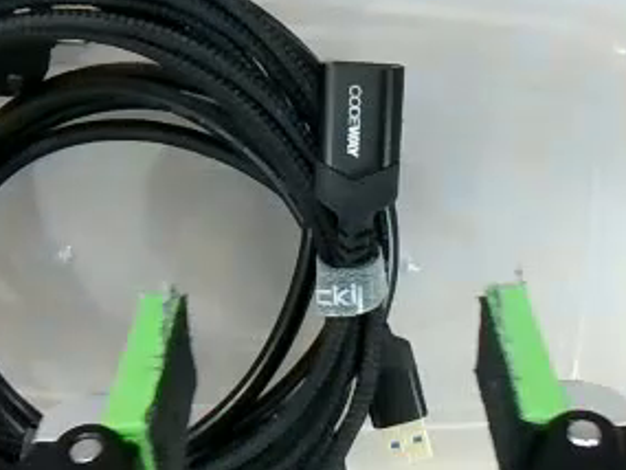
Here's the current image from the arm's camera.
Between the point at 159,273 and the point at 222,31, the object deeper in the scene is the point at 159,273.
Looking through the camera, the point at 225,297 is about 26.1 centimetres away.
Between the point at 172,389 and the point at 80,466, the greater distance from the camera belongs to the point at 172,389.
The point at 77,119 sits 23.2 centimetres from the camera.
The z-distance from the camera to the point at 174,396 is 13.8 centimetres.
